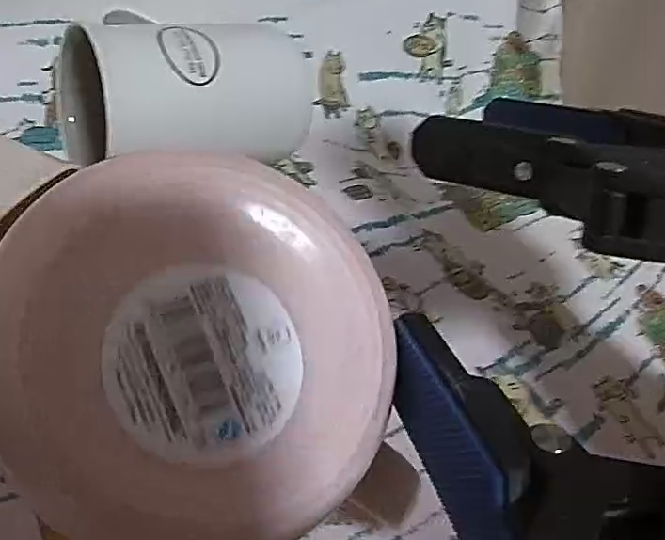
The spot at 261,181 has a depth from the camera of 103 millimeters.
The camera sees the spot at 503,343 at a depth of 264 millimeters.
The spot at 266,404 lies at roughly 100 millimeters from the camera.
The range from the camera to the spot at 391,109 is 405 millimeters.
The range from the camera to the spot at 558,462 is 81 millimeters.
